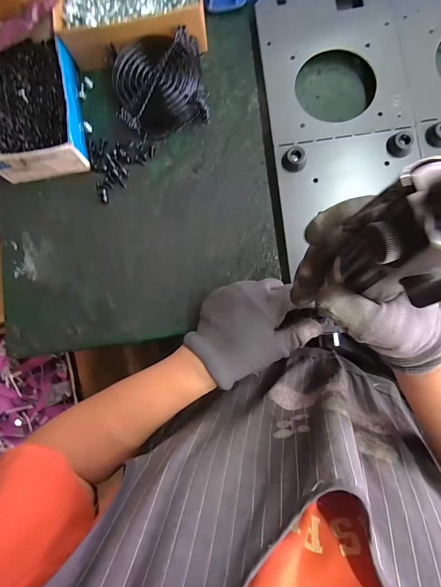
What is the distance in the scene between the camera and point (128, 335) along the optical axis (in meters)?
0.356

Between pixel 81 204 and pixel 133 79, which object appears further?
pixel 81 204

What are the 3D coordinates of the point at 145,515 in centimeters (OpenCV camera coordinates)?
(-4.7, 14.1, 20.2)

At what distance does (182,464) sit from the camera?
0.238 metres

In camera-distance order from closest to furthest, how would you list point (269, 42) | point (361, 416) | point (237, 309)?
point (237, 309) < point (361, 416) < point (269, 42)

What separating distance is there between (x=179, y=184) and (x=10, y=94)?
22.1cm

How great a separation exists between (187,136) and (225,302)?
21.4cm

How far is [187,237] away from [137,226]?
5.9cm

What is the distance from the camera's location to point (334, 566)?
18.5 cm

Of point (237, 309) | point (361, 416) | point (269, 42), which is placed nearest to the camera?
point (237, 309)

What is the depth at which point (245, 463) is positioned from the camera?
0.791 ft

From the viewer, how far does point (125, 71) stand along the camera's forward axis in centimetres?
34.2

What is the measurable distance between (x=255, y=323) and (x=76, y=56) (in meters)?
0.371

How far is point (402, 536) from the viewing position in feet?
0.647

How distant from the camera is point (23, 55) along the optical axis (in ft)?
1.179

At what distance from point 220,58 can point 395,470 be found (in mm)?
459

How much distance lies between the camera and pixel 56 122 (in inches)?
14.08

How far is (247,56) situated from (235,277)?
0.864 ft

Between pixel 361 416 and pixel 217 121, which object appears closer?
pixel 361 416

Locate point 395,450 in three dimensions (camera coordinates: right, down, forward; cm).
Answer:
(15.2, 13.6, 27.6)

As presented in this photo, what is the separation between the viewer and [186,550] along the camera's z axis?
0.600 ft

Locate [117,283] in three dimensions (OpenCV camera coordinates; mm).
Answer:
(-117, -12, 360)

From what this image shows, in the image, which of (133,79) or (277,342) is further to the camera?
(133,79)
